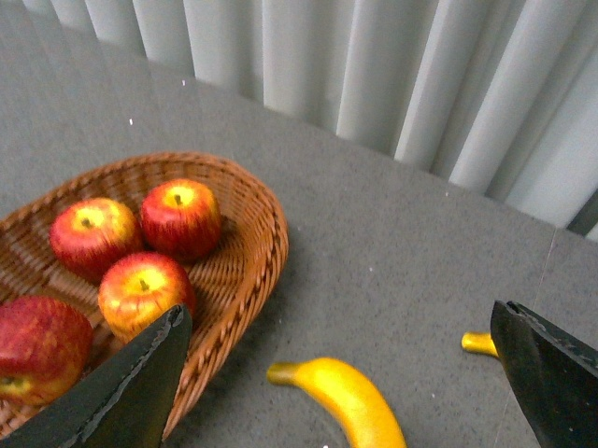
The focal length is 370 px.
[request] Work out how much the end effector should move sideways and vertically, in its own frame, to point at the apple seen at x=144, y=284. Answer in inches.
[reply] Aligning the claw with the apple seen at x=144, y=284 in the gripper frame takes 4.8 inches left and 4.0 inches down.
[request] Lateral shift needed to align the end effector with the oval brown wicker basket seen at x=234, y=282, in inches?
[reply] Close to 2.8 inches left.
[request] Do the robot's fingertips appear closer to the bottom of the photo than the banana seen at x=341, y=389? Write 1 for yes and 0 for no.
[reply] 0.
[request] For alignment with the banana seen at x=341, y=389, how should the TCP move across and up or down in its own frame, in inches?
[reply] Move the gripper 0.9 inches right and 6.6 inches down.
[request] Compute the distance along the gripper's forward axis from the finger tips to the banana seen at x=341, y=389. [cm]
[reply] Around 10.0 centimetres to go.
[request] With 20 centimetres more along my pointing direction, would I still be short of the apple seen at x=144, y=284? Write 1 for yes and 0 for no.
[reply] 0
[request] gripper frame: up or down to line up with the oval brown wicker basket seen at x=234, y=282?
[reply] Shift down.
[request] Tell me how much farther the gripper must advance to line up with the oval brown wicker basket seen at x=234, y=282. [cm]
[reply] Approximately 20.5 centimetres.
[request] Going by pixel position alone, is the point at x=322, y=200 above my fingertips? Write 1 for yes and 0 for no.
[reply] 1.
